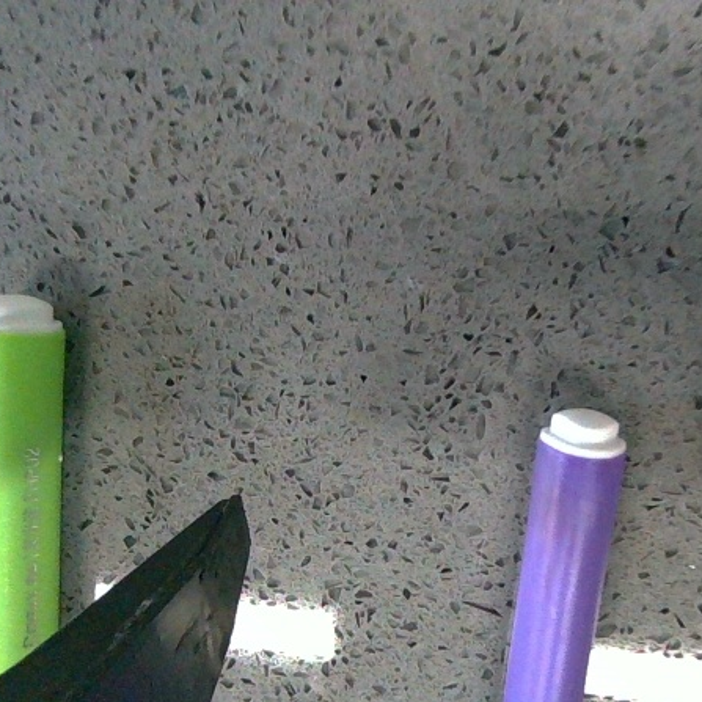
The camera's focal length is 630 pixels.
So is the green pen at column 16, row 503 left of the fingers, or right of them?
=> left
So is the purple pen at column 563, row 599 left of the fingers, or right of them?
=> right
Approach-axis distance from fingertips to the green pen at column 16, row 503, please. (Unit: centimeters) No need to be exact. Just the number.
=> 2
